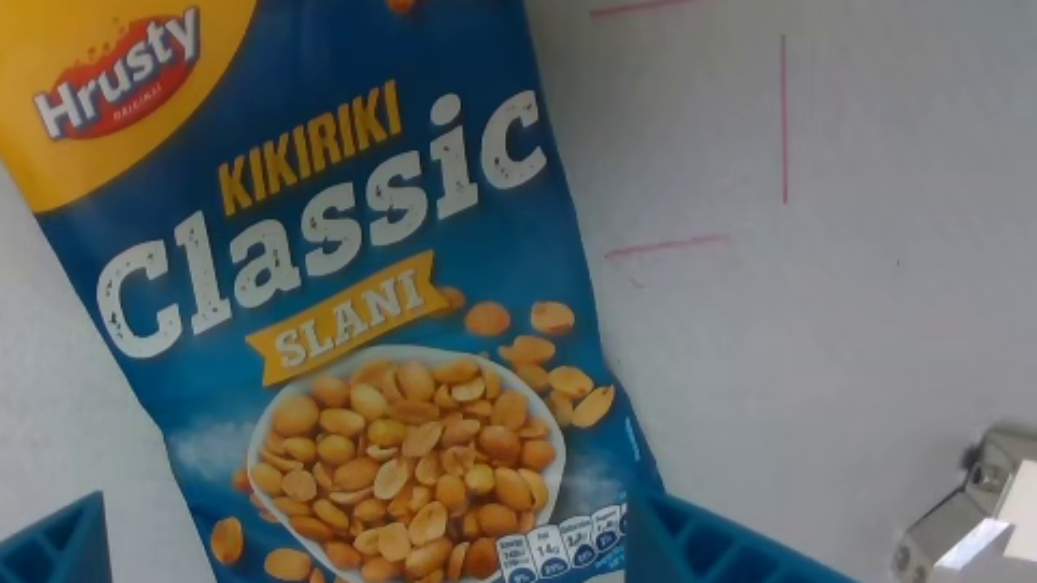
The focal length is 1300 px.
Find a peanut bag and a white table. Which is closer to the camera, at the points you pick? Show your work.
Peanut bag: pixel (306, 263), depth ~ 33.9 cm
White table: pixel (822, 328), depth ~ 38.7 cm
Compare the depths: 33.9 < 38.7
Answer: peanut bag
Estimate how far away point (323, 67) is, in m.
0.32
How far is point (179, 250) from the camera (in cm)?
34.1
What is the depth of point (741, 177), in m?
0.37
